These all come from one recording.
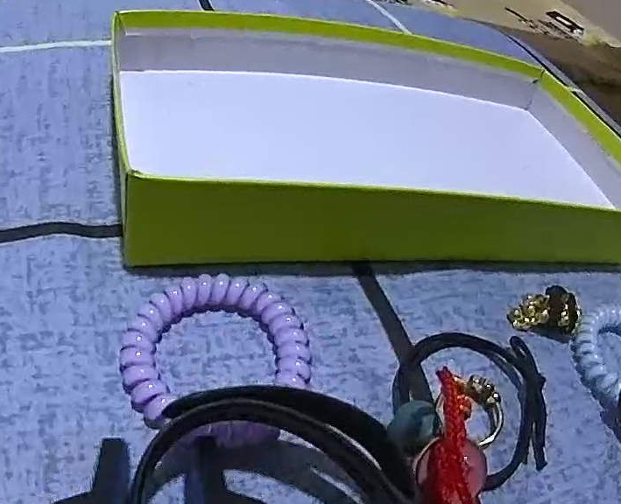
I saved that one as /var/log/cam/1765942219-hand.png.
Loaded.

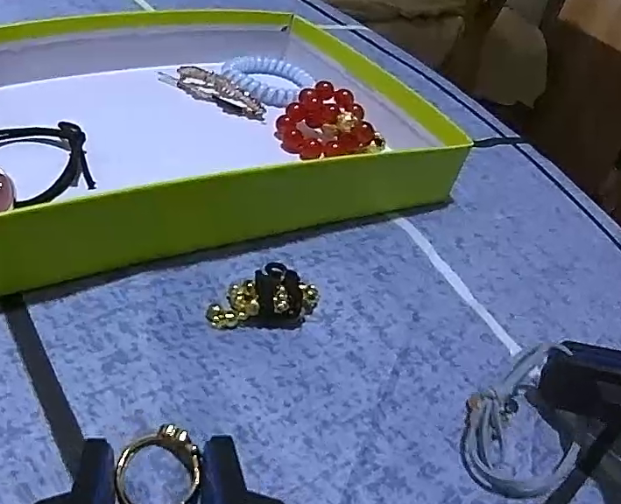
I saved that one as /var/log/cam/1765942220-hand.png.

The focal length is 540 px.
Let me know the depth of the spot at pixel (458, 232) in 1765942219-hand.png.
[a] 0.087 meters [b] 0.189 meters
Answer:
[b]
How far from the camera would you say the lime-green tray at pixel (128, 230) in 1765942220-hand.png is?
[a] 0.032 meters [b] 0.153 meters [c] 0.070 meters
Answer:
[b]
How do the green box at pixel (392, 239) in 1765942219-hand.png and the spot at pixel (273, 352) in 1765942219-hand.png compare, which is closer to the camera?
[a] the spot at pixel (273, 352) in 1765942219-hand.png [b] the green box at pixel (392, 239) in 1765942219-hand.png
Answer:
[a]
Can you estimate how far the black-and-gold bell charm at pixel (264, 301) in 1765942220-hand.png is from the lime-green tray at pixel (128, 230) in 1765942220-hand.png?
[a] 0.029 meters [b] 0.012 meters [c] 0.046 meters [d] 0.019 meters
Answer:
[c]
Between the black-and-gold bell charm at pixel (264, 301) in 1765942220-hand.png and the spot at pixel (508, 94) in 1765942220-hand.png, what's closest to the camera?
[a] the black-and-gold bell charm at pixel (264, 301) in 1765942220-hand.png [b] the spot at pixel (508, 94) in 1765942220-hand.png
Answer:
[a]
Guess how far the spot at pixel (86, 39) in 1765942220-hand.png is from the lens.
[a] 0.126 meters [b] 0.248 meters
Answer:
[b]
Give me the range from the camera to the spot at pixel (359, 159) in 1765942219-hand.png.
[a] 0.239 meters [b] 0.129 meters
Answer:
[a]
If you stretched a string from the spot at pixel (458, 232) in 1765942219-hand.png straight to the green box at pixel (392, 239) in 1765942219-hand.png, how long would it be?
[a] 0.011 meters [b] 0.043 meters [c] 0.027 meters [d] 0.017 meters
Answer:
[c]
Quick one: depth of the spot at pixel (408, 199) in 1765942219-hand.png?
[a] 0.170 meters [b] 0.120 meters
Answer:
[a]
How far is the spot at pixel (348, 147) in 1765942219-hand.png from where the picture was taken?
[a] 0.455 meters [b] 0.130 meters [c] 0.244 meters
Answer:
[c]
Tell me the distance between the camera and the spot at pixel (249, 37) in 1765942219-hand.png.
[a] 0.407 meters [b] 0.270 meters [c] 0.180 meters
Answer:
[b]
